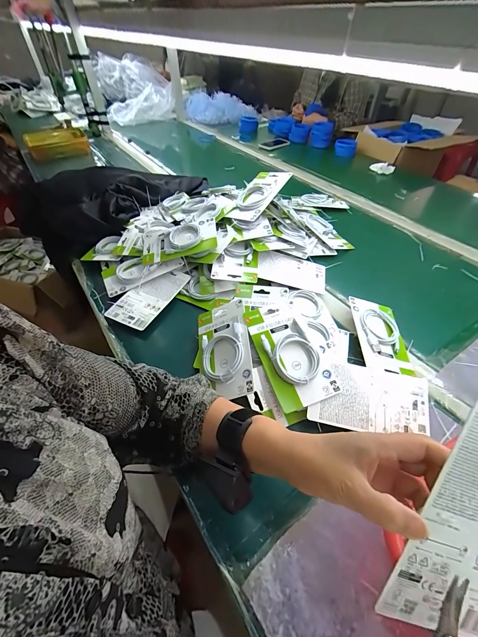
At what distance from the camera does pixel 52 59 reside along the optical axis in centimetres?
125.9

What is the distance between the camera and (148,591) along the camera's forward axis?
26.9cm

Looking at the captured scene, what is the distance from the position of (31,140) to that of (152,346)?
143.8 cm

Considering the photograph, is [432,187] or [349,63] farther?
[432,187]

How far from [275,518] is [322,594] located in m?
0.081

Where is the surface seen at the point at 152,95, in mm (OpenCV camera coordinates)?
(-477, -1235, 1526)

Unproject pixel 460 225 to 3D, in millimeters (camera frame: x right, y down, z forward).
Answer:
(1141, -477, 1418)

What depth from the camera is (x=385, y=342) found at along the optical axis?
503 mm

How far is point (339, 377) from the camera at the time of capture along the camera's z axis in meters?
0.441

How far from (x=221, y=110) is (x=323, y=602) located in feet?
6.949

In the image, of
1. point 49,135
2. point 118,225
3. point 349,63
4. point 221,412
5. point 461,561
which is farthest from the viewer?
point 49,135

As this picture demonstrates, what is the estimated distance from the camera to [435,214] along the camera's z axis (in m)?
1.336

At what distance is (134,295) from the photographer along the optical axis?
60.7 cm

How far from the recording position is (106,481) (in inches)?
8.72

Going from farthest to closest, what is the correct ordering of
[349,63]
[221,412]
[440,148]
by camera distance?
[440,148]
[349,63]
[221,412]

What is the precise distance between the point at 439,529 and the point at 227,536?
238 mm

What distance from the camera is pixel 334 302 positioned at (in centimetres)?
60.3

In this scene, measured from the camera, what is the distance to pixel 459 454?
7.61 inches

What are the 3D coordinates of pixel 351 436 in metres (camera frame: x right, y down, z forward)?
(0.096, 0.100, 0.235)

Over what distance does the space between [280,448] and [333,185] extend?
1.033 meters

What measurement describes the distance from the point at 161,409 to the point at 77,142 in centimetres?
156.2

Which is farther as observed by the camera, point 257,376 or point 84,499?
point 257,376

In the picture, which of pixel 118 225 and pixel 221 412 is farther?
pixel 118 225
